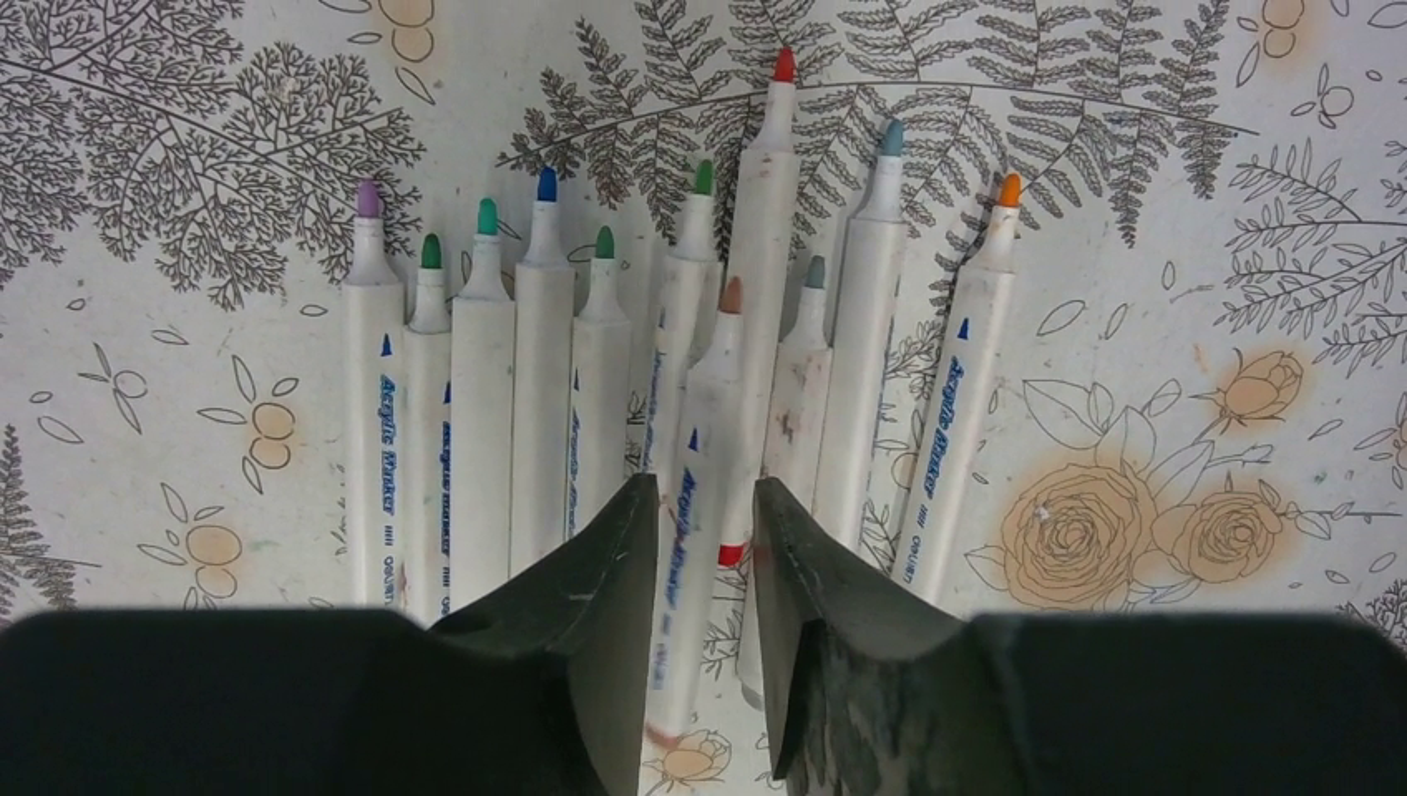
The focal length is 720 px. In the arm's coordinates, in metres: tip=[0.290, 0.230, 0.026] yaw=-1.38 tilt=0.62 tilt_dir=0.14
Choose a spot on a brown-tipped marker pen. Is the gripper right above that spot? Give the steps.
Brown-tipped marker pen: pixel (719, 382)
Spot straight below the gripper: (705, 475)
Error right in the image: about 0.003 m
Error up in the image: about 0.021 m
Image right, in the arm's axes = (cos(yaw), sin(yaw)) = (cos(-1.38), sin(-1.38)) = (0.190, -0.982)
Image up, in the arm's axes = (-sin(yaw), cos(yaw)) = (0.982, 0.190)
Move = error right * image right + error up * image up = 0.003 * (0.190, -0.982) + 0.021 * (0.982, 0.190) = (0.021, 0.001) m
Target = tip + move = (0.290, 0.230) + (0.021, 0.001) = (0.311, 0.231) m
Distance to move = sqrt(0.021^2 + 0.001^2) = 0.021 m
Lined up (within 0.02 m)? 0.021 >= 0.02, so no
